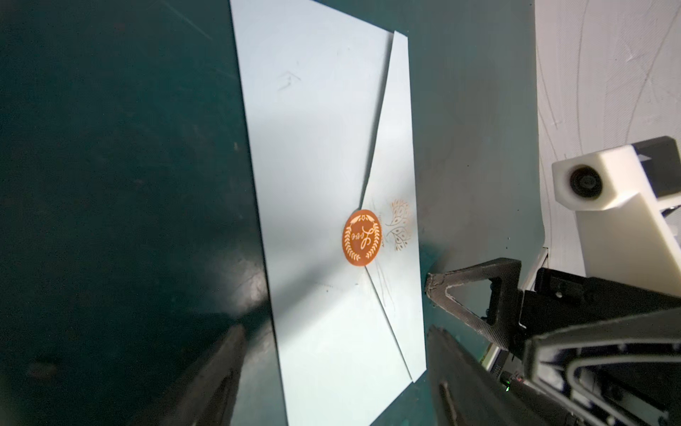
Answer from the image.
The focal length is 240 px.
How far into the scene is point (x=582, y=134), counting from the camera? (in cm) 36.8 cm
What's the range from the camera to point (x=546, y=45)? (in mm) 370 mm
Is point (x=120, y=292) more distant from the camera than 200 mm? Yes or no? no
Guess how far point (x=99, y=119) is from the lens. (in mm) 67 mm
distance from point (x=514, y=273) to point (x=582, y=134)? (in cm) 34.7 cm
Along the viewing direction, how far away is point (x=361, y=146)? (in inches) 5.2 in
